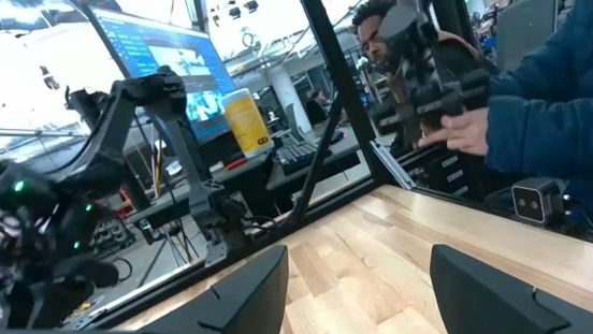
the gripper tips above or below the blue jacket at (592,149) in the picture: Below.
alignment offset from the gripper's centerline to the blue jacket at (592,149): Right 297 mm / down 30 mm.
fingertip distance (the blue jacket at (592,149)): 426 mm.
